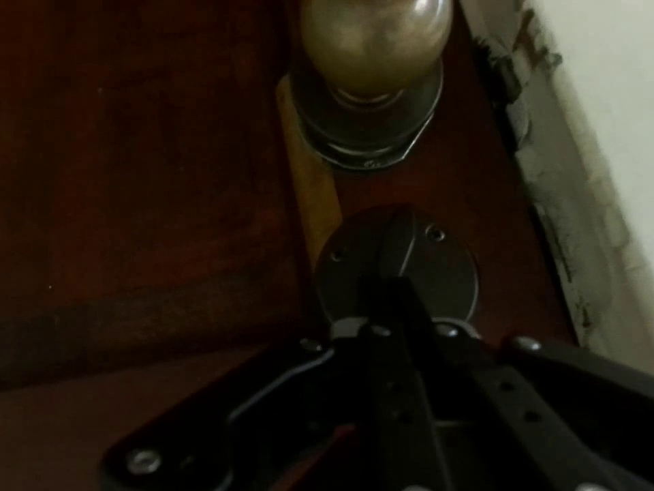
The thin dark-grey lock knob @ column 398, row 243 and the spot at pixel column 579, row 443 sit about 4.8 in from each other.
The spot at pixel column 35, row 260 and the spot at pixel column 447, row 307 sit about 7.4 in from each other.
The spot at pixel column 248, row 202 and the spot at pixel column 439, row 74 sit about 3.9 in from each other.
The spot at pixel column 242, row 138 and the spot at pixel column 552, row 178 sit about 5.5 in from each other.
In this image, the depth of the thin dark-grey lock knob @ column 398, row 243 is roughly 7.8 in.
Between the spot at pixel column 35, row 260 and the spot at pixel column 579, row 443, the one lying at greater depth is the spot at pixel column 35, row 260.
